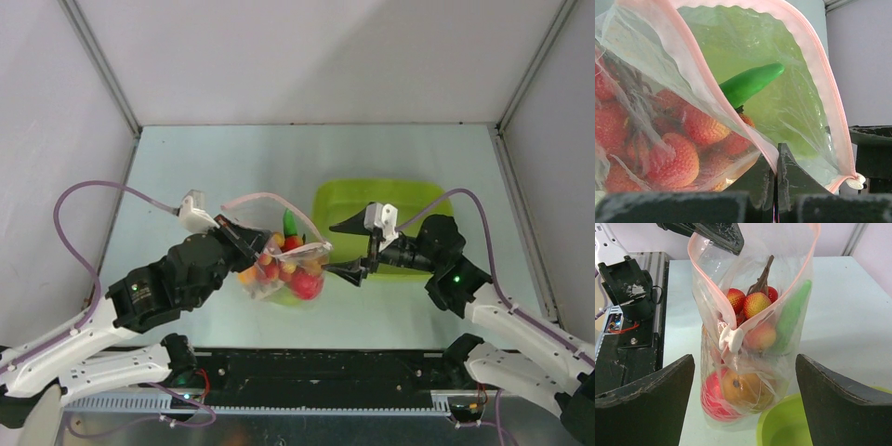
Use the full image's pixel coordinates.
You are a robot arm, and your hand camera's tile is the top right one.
The point at (863, 59) is how far from the camera, in mm? Roughly is fine. Tell me briefly.
Answer:
817 millimetres, roughly.
Tell me the distance from the viewpoint to the green pod at (751, 82). Measure in mm. Roughly is fine. Answer in a sentence.
Answer:
It's 187 millimetres away.
Depth ordering question: the point at (874, 94) in front of the point at (763, 168) relative to the camera? Yes or no?
Answer:
No.
How far into the scene is the point at (691, 209), counting from the camera, in mm? Roughly is fine. Tell me briefly.
Answer:
About 34 millimetres.
depth from camera for the point at (871, 185)
Measure in mm. Roughly is fine. Tell me briefly.
Answer:
Approximately 261 millimetres.
Which is further off, the point at (890, 49) or the point at (800, 170)? Answer in a sentence.
Answer:
That would be the point at (890, 49).
